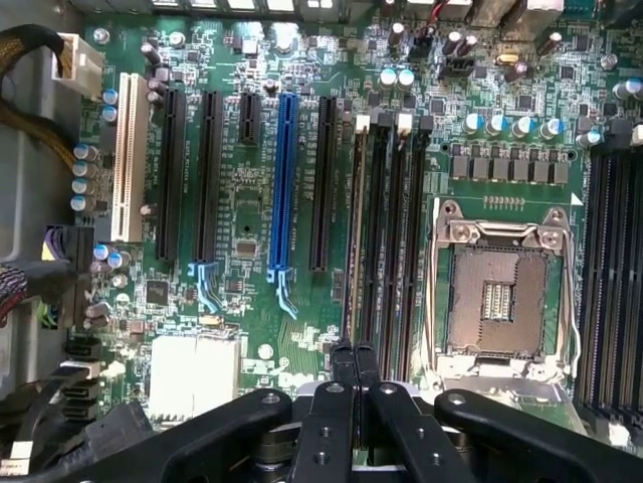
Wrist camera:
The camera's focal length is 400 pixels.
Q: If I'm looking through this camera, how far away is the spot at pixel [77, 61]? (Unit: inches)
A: 7.5
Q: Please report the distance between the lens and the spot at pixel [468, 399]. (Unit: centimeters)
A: 10.4
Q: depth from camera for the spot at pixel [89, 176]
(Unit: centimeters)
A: 21.1
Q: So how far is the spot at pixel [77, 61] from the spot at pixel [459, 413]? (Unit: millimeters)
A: 223
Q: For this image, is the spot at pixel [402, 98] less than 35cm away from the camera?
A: Yes.
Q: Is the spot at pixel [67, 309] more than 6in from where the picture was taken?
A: Yes.
